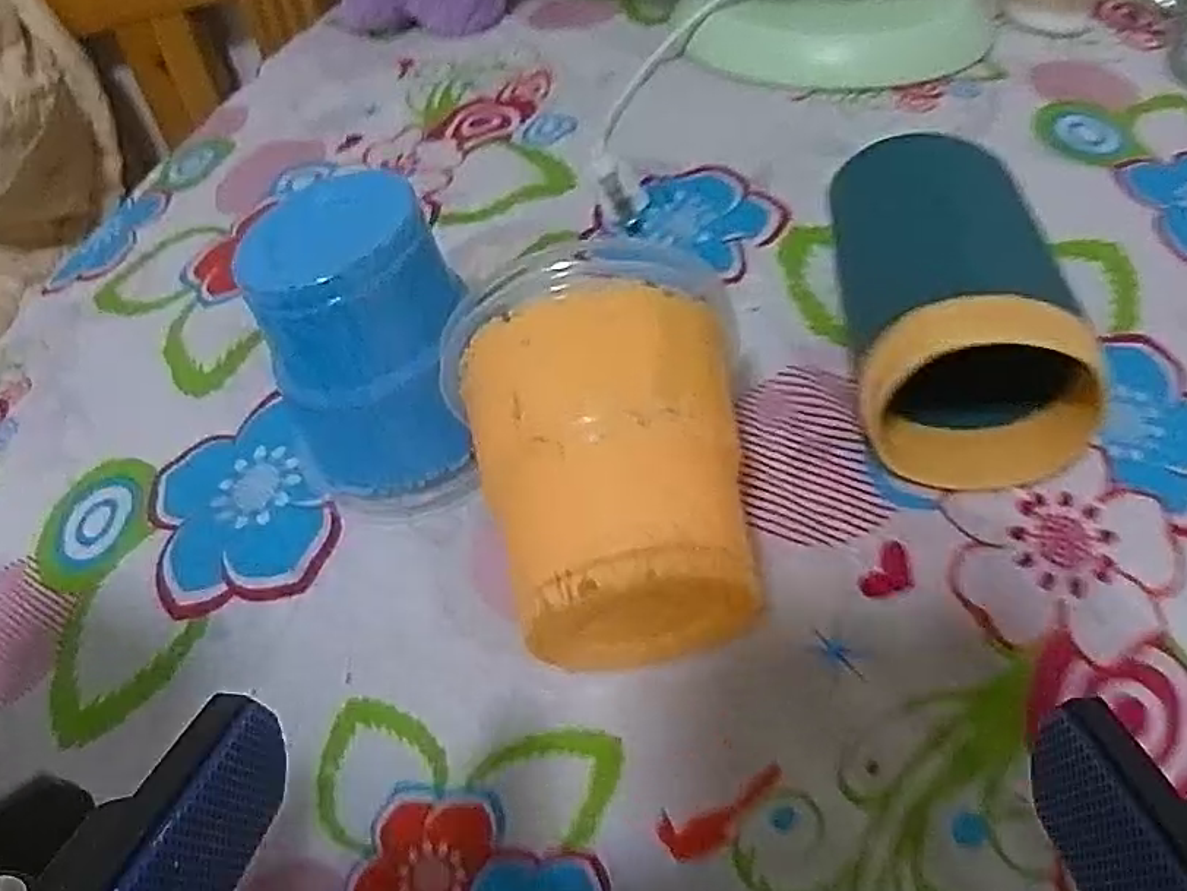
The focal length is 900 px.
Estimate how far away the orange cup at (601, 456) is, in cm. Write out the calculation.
Actual size ≈ 5.8 cm
Edge pixels: (485, 491), (734, 417)
Apparent size = √((734 - 485)² + (491 - 417)²) = 260 px
Depth = focal length × actual size / apparent size = 900 × 5.8 / 260 = 20.1 cm
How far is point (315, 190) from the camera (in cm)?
23.1
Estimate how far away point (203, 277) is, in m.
0.360
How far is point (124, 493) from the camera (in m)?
0.278
